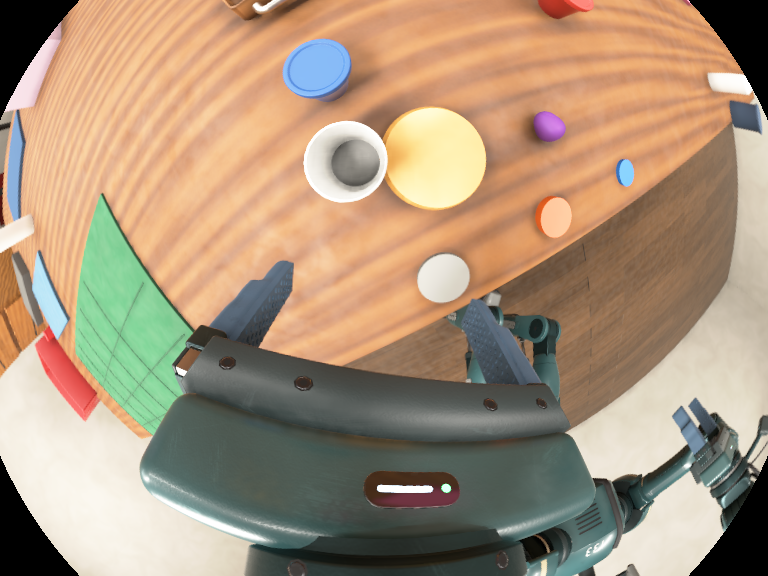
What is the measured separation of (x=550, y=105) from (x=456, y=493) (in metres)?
0.386

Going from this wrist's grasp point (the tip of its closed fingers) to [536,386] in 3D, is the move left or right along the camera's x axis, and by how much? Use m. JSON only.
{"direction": "right", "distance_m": 0.053}

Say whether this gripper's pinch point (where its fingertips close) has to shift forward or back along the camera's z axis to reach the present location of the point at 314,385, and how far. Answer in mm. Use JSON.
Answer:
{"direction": "back", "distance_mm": 97}

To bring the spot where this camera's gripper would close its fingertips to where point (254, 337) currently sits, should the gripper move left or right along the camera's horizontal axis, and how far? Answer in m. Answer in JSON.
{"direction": "left", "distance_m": 0.053}

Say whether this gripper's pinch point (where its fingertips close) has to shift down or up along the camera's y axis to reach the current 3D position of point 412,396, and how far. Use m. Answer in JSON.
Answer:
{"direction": "down", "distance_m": 0.024}

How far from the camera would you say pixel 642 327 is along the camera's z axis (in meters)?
1.429

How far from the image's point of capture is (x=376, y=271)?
32.5cm

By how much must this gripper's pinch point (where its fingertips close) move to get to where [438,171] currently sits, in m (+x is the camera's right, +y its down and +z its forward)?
(0.057, -0.124, 0.085)

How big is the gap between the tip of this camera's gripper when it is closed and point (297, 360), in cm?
9.5

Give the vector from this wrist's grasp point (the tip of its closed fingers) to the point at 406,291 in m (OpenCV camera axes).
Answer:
(0.031, 0.001, 0.187)

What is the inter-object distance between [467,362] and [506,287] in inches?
24.04

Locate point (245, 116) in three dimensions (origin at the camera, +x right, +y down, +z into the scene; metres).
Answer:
(-0.170, -0.210, 0.227)

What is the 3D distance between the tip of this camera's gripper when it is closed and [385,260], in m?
0.170

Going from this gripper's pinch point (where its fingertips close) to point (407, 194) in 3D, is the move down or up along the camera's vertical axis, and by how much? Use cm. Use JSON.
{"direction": "up", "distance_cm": 10.3}

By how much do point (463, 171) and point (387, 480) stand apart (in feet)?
0.884

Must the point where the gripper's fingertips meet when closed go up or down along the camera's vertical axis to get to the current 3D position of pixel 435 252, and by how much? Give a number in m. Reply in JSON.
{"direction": "up", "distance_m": 0.049}

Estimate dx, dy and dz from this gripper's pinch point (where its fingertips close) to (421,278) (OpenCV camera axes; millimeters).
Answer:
(49, -16, 169)

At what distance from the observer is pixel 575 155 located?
0.798ft

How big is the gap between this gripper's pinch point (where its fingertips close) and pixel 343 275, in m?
0.184

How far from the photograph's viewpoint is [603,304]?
1295 millimetres
